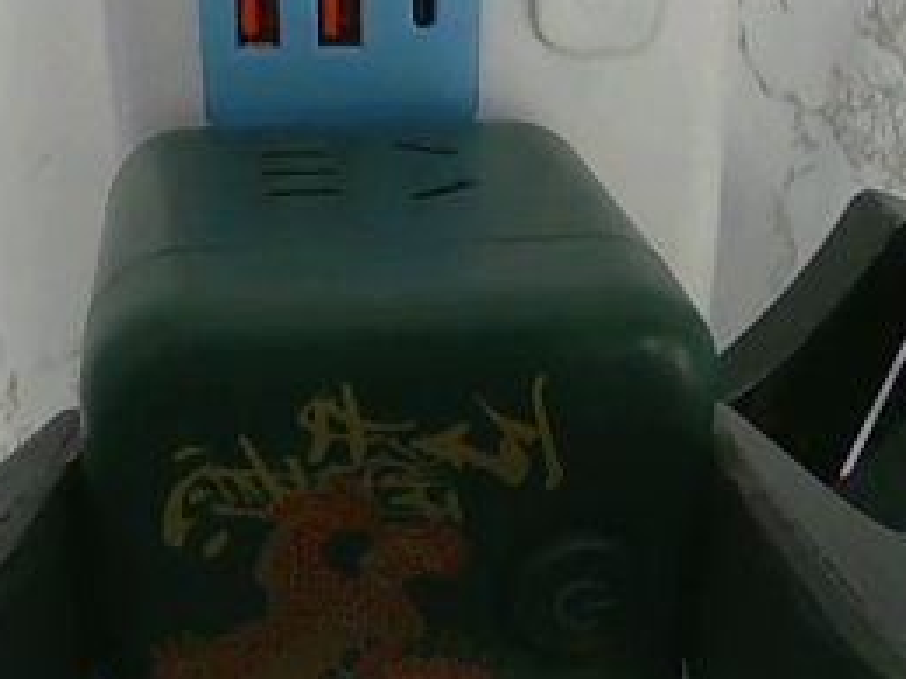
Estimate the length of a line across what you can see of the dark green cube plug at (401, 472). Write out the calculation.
Actual size ~ 5.3 cm
Edges: (87, 480), (703, 466)
Apparent size = sqrt((703 - 87)**2 + (480 - 466)**2) = 616 px
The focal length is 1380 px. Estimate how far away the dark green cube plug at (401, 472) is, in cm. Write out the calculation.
Depth = focal length * actual size / apparent size = 1380 * 5.3 / 616 = 11.9 cm
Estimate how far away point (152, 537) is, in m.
0.116
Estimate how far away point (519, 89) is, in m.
0.165
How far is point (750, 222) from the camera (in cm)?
31.9
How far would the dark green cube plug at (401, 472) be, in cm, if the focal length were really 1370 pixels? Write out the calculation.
Depth = focal length * actual size / apparent size = 1370 * 5.3 / 616 = 11.8 cm
